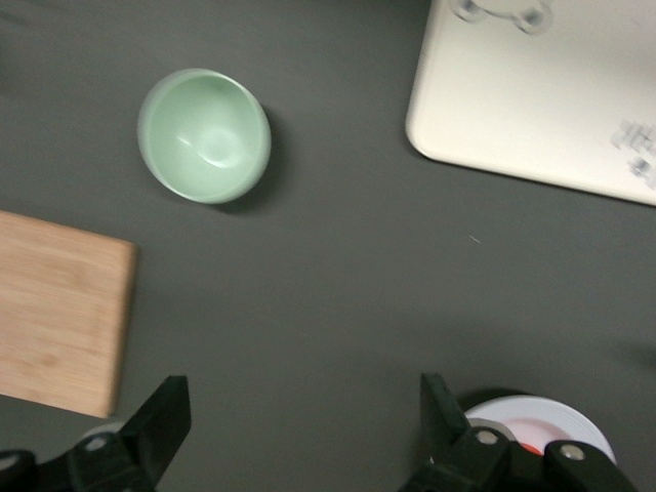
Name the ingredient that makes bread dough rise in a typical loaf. Yeast
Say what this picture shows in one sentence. The picture shows a view from above of a few kitchen-type items, including a bowl and a wooden board, on a grey surface with black gripper fingers at the bottom edge.
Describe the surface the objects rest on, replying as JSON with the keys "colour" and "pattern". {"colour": "dark grey", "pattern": "plain"}
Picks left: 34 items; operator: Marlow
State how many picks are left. There are 34 items left to pick.
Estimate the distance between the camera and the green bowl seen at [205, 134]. 460 mm
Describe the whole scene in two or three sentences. A pale green bowl sits on a dark grey surface, with part of a light wooden board at the left and a cream-coloured, round-cornered object at the top right. At the bottom, two black gripper fingers reach into view, and the right one partly hides a whitish round dish with something red-orange by it.
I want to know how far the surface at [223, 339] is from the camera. 510 mm
